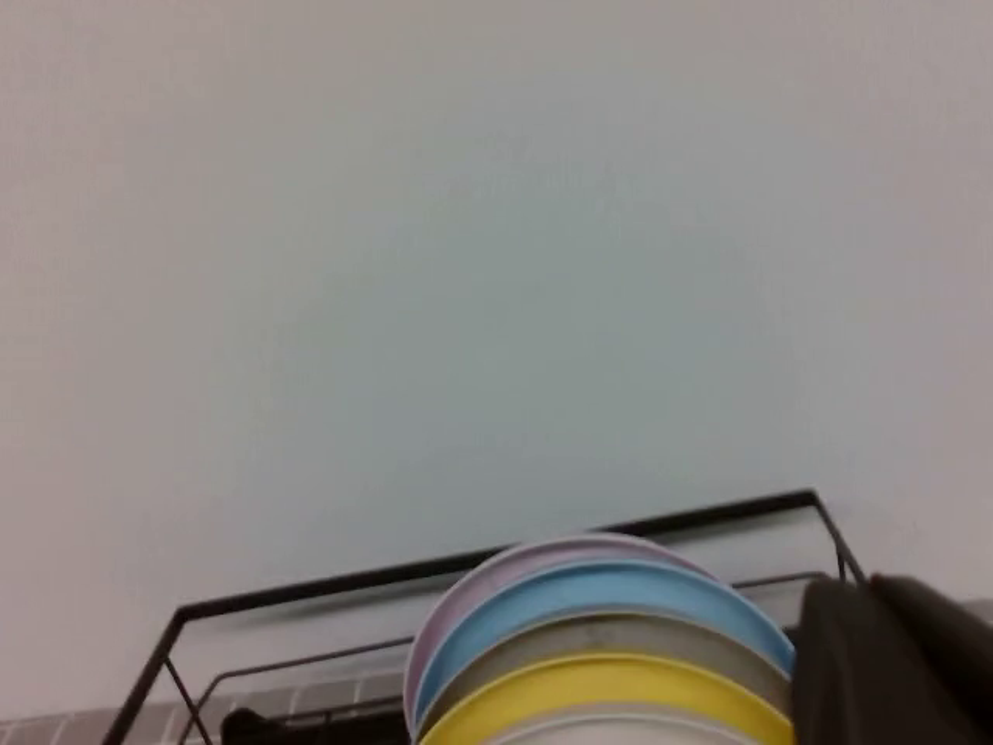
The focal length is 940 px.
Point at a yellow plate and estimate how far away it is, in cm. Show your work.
Location: (584, 679)
Endpoints: (464, 699), (761, 699)
Size in the image = 761 - 464 = 297 px
True size: about 11.1 cm
Distance from the camera = focal length * true size / size in the image = 940 * 11.1 / 297 = 35.1 cm
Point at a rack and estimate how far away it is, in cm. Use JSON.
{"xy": [719, 519], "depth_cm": 58.9}
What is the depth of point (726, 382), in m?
0.56
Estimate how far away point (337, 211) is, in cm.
51.3
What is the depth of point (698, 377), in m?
0.56
